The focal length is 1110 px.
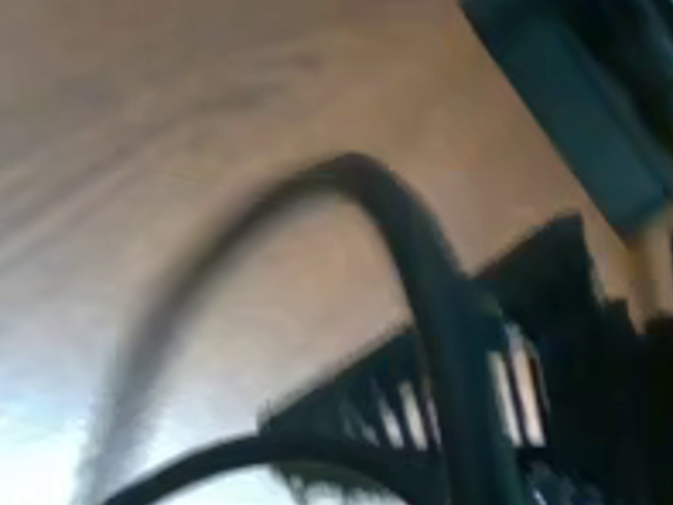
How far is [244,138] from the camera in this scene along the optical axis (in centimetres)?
48.0

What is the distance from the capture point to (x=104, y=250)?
41.2cm

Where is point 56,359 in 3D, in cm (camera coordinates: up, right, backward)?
(-3.7, -9.1, -39.1)

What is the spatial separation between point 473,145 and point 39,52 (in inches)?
12.06

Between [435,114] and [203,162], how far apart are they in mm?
192

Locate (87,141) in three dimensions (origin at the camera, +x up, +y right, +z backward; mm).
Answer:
(37, -83, -411)

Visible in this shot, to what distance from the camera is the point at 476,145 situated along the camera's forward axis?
0.653 metres

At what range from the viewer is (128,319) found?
0.418m

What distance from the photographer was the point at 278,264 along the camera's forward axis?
0.493m

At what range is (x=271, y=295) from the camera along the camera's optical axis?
48.6 cm

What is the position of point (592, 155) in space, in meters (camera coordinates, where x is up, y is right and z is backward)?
(0.012, 0.032, -0.137)

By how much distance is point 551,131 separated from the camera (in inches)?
5.39

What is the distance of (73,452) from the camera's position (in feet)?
1.287

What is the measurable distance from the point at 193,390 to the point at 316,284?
92mm

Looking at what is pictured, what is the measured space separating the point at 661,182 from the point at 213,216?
33.5cm

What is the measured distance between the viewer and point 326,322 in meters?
0.517
